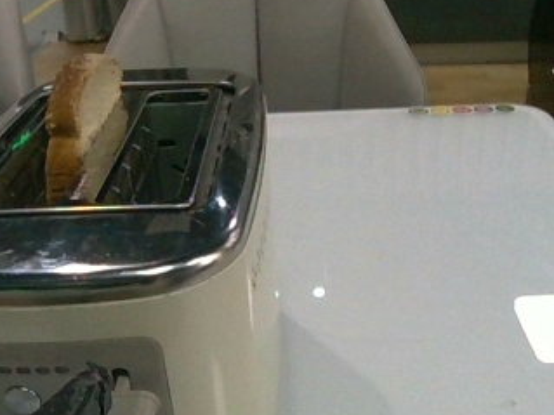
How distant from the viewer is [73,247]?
0.270 meters

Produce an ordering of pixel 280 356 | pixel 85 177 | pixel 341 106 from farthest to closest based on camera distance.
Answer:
pixel 341 106
pixel 280 356
pixel 85 177

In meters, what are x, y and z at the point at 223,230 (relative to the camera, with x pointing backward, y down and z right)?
(-0.282, 0.009, -0.022)

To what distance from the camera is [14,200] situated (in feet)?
1.089

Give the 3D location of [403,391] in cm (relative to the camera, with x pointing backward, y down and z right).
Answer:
(-45.9, 12.4, 8.5)

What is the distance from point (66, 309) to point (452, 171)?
0.550 m

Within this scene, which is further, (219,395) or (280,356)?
(280,356)

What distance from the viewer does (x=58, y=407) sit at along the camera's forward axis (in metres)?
0.088

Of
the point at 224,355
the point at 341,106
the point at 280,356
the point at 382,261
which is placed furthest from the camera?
the point at 341,106

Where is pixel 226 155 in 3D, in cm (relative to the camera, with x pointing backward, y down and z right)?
(-34.3, -2.6, -2.5)

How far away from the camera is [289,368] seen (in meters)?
0.483

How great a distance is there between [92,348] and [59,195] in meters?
0.097

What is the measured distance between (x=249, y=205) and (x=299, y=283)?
10.77 inches

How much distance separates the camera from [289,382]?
18.54 inches

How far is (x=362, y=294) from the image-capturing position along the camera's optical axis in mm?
555

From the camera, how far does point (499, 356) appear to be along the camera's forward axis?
48.3 cm

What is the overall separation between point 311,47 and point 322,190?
415mm

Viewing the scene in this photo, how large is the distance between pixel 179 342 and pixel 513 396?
274mm

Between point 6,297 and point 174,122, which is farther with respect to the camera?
point 174,122

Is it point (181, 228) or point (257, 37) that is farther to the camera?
point (257, 37)

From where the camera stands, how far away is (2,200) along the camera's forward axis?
0.324 meters

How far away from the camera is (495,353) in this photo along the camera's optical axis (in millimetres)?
487

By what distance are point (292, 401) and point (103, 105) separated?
0.745 ft
